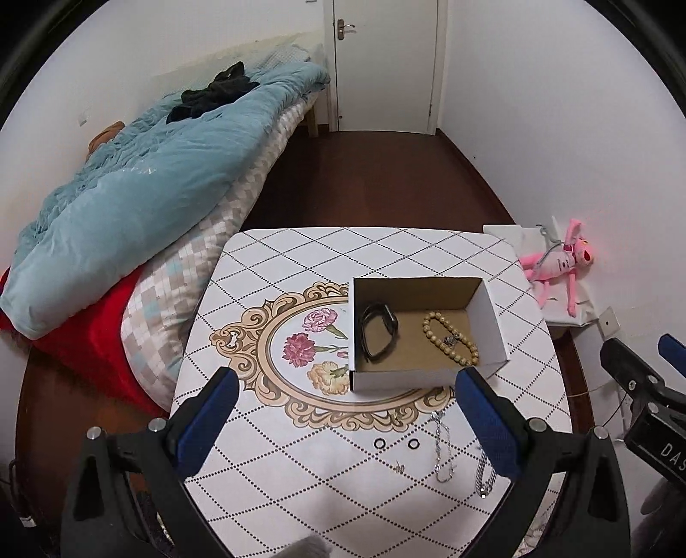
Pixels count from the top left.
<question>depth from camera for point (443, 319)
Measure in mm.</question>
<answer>Estimated at 343 mm.</answer>
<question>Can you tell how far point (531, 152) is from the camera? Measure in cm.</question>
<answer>I'd estimate 82.3 cm.</answer>
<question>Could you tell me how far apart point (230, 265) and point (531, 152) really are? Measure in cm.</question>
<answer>It comes to 122.8 cm.</answer>
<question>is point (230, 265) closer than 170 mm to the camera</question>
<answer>No</answer>
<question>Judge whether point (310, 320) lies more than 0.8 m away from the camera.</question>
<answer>No</answer>
